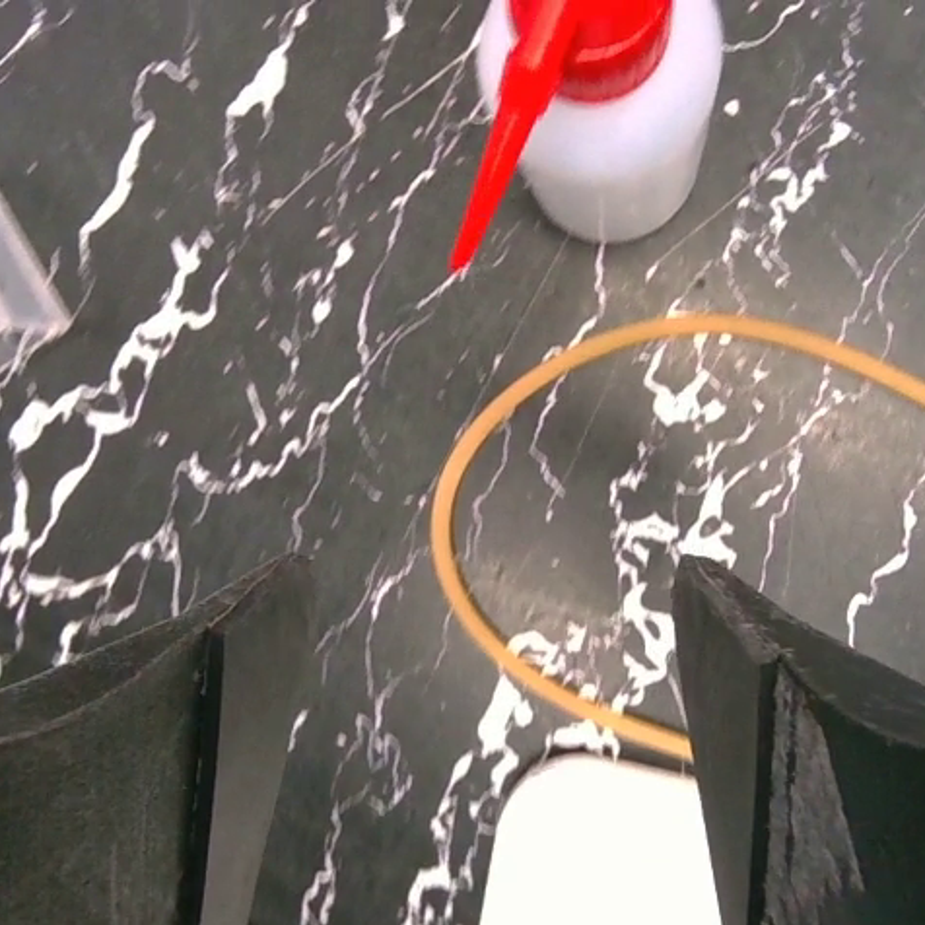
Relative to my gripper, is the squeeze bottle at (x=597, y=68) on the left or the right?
Right.

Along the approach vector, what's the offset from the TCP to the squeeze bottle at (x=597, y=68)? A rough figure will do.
Approximately 9 cm.

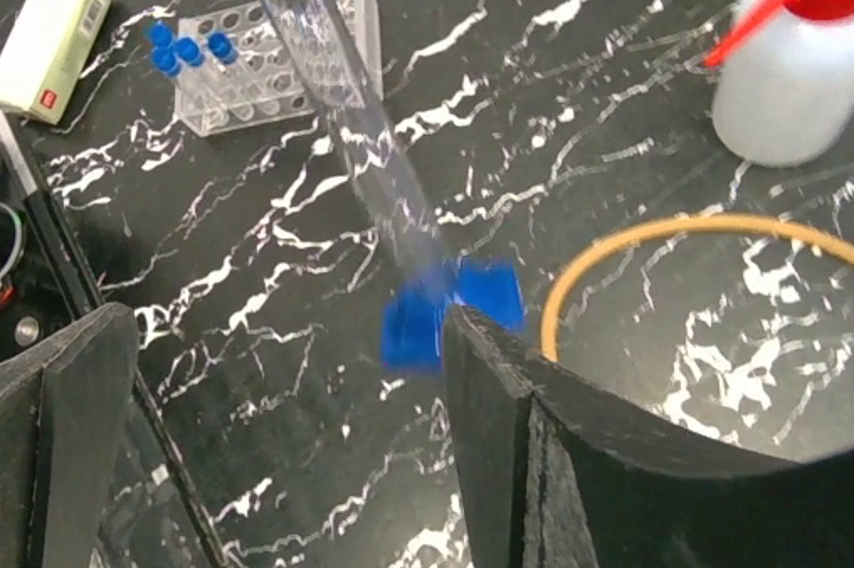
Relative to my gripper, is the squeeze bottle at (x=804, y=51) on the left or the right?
Right.

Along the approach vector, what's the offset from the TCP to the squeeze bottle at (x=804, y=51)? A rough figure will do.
Approximately 15 cm.

